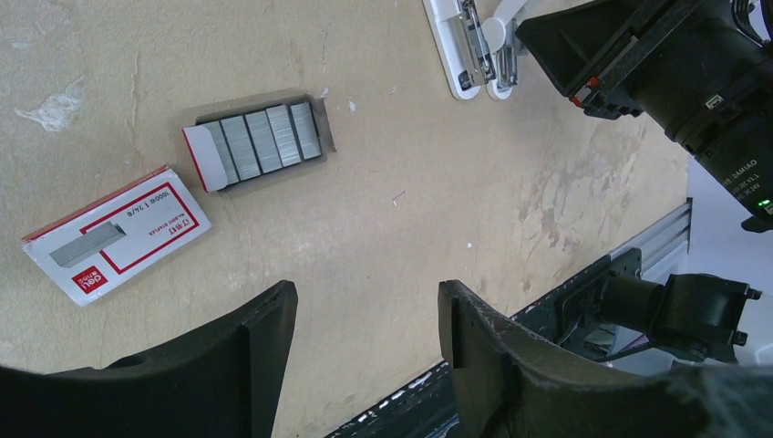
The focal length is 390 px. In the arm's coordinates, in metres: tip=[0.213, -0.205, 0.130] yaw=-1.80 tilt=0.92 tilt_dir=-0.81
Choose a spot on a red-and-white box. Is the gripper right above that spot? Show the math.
Red-and-white box: pixel (95, 248)
Going straight down, the gripper lands at: (267, 245)
Gap right in the image ≈ -0.087 m
Gap up in the image ≈ 0.007 m
Image right, in the arm's axes = (cos(yaw), sin(yaw)) = (cos(-1.80), sin(-1.80)) = (-0.227, -0.974)
Image up, in the arm's axes = (-sin(yaw), cos(yaw)) = (0.974, -0.227)
Move = gap right × image right + gap up × image up = -0.087 × (-0.227, -0.974) + 0.007 × (0.974, -0.227) = (0.027, 0.083) m
Target = tip + move = (0.213, -0.205) + (0.027, 0.083) = (0.240, -0.122) m
Distance to move = √(0.027² + 0.083²) = 0.087 m
Lined up (within 0.02 m)? 0.087 ≥ 0.02, so no
